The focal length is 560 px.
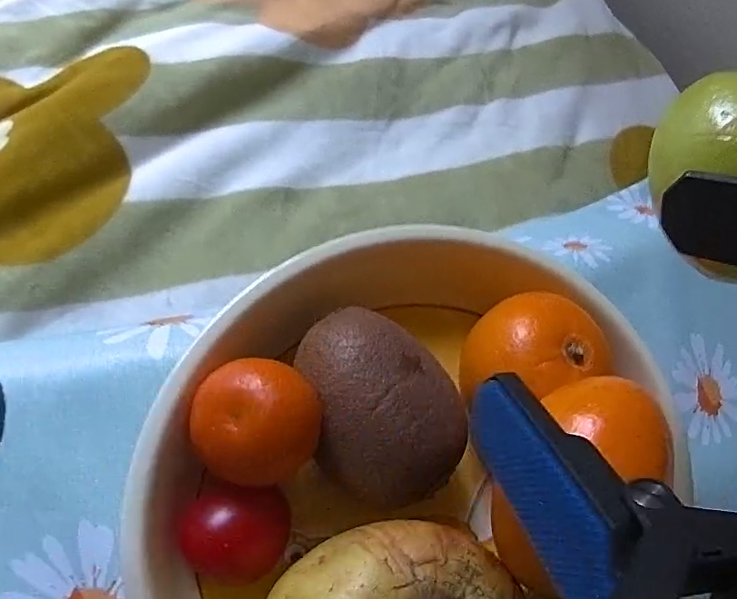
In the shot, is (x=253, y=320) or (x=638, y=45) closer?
(x=253, y=320)

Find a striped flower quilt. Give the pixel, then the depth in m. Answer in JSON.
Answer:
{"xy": [64, 67], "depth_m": 0.435}

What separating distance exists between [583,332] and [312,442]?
0.311ft

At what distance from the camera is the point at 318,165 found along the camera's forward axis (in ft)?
1.528

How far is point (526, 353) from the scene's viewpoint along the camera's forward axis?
0.566ft

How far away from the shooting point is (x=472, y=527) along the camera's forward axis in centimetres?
18.6

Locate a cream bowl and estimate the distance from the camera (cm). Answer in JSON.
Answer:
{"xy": [155, 476], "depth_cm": 13.9}

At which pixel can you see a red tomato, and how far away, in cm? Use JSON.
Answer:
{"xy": [234, 530], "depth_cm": 14.2}

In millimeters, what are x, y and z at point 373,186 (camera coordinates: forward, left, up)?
(477, -5, 97)

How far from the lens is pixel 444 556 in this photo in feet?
0.418

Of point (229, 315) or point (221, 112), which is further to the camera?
point (221, 112)

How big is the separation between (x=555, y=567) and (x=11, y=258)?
1.281ft

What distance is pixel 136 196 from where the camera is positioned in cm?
39.2

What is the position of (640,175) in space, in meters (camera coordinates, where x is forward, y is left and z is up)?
(0.548, -0.301, 0.119)

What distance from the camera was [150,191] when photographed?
15.68 inches

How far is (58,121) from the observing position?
0.378 metres

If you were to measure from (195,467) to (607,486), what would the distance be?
0.113m

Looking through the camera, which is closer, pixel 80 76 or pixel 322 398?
pixel 322 398

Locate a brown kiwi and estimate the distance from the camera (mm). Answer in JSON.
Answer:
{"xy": [379, 405], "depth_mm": 158}

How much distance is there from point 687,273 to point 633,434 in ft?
0.665

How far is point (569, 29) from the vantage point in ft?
2.032
